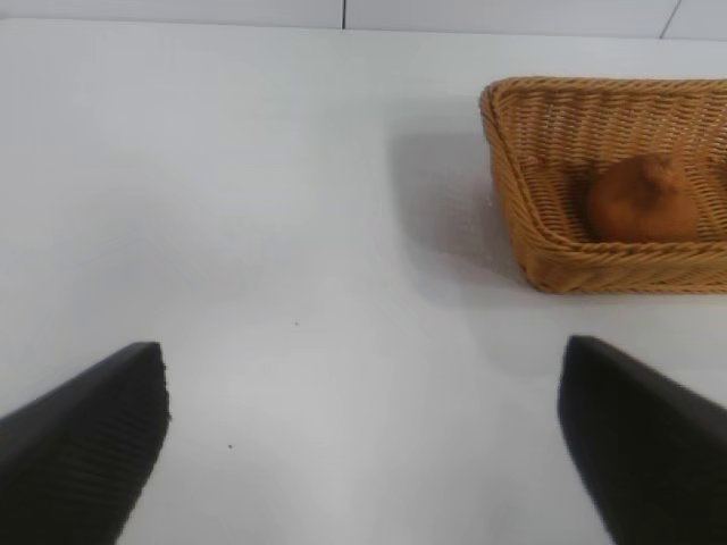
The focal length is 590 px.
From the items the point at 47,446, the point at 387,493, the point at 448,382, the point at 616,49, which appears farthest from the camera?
the point at 616,49

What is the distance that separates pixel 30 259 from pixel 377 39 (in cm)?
43.2

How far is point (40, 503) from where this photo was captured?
80mm

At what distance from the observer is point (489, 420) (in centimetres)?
39.3

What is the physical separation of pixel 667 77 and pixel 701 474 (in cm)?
70.7

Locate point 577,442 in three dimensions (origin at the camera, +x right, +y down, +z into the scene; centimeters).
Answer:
(4.1, 3.7, 11.7)

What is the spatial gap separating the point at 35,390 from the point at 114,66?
0.357 m

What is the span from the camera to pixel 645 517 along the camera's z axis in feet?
0.308

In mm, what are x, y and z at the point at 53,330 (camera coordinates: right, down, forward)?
(-218, 51, 408)

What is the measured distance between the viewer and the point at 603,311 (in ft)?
1.504

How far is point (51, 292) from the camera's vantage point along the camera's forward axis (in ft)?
1.402

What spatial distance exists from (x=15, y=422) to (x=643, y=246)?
375 mm

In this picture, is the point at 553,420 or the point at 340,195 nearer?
the point at 553,420

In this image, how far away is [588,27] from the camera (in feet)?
2.322

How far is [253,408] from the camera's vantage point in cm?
38.5

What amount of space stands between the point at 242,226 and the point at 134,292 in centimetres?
9.9

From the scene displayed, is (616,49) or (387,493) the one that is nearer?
(387,493)

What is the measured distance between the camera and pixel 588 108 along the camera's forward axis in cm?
50.7

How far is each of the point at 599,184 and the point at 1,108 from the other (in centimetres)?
53.9

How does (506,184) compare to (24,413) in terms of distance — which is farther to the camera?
(506,184)

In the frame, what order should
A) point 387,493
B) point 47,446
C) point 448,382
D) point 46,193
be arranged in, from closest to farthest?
point 47,446
point 387,493
point 448,382
point 46,193

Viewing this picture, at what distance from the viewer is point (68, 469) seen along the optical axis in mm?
87

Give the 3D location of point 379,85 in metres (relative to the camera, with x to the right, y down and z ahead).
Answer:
(0.010, -0.181, 0.619)
